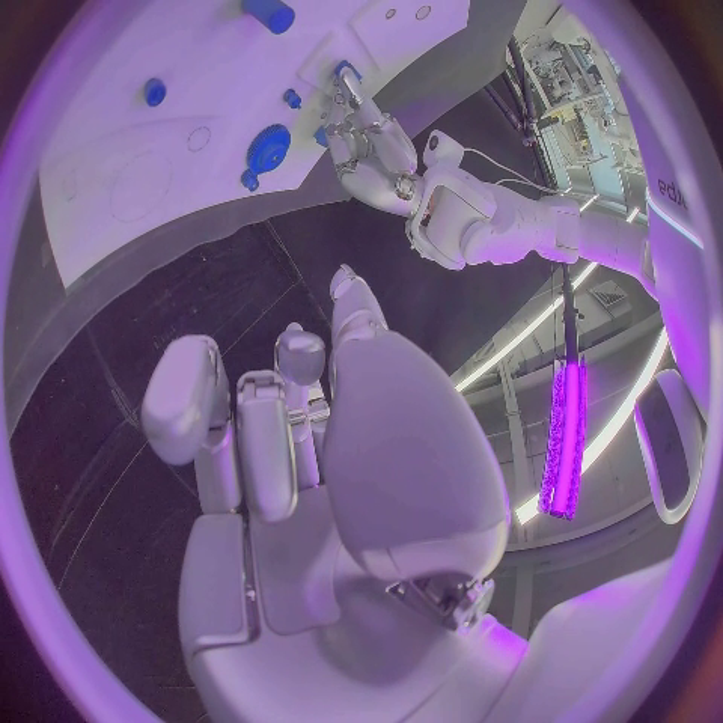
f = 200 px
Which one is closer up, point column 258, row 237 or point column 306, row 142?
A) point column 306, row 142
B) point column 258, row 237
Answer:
A
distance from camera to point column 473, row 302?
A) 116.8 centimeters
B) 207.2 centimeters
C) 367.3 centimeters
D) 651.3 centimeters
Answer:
A
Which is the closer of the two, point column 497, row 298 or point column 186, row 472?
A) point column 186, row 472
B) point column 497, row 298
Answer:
A
